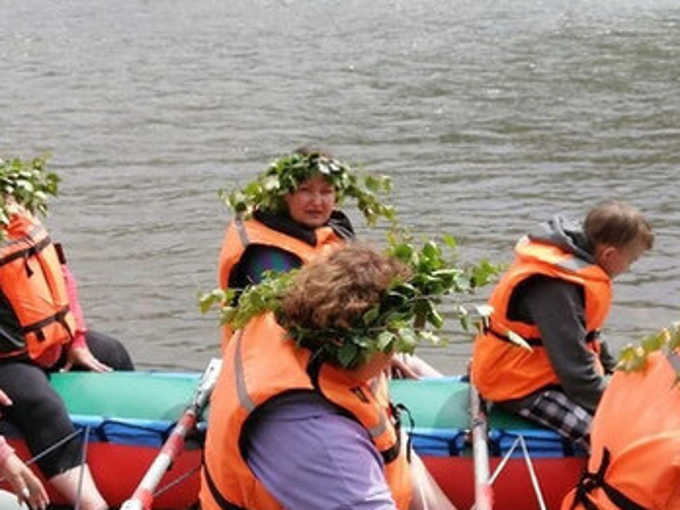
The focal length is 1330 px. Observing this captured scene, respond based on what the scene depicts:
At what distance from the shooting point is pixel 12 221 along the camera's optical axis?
6198mm

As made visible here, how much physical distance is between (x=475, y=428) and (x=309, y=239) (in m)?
1.20

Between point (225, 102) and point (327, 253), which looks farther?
point (225, 102)

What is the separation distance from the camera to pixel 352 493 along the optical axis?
3487mm

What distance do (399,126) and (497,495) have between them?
10683 mm

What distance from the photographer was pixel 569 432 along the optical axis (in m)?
5.88

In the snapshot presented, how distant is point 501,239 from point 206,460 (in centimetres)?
799

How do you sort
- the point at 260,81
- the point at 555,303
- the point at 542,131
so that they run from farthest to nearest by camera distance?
1. the point at 260,81
2. the point at 542,131
3. the point at 555,303

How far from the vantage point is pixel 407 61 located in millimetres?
21191

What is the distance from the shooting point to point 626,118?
17146 mm

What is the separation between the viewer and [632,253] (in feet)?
18.6

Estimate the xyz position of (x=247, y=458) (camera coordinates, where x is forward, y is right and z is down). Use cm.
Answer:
(366, -26, 56)

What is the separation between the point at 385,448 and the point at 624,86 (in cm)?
1591

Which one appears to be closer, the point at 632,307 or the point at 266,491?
the point at 266,491

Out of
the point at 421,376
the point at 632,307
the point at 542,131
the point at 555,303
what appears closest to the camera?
the point at 555,303

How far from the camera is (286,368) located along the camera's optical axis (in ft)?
11.7

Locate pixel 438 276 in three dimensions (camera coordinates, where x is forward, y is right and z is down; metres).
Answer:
(3.79, 0.28, 0.06)

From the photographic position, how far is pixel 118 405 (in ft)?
20.9

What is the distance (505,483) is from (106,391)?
197cm

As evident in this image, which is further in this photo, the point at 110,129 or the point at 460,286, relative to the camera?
the point at 110,129

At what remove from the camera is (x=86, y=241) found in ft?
37.2

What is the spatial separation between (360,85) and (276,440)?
51.8 feet

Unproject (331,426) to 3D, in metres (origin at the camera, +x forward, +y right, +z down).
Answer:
(3.53, -0.02, 0.46)
